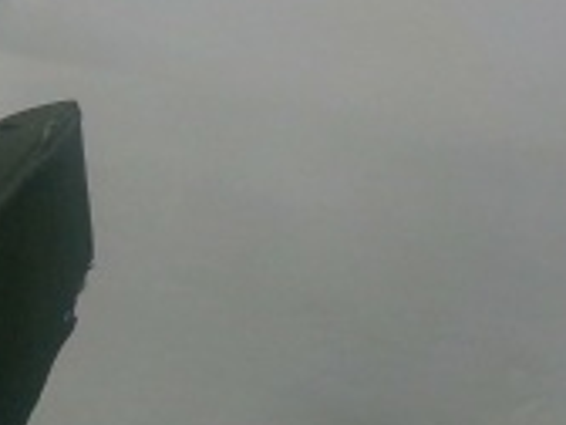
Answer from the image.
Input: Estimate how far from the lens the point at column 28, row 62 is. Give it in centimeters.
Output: Looks like 19.2 centimeters.
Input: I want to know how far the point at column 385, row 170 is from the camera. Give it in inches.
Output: The depth is 7.1 inches.
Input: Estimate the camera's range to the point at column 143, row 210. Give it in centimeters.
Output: Roughly 17.0 centimeters.
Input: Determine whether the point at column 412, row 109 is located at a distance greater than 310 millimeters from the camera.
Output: nope
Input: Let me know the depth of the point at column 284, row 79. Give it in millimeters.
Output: About 194 millimeters from the camera.
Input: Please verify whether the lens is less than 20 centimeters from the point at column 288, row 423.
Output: yep
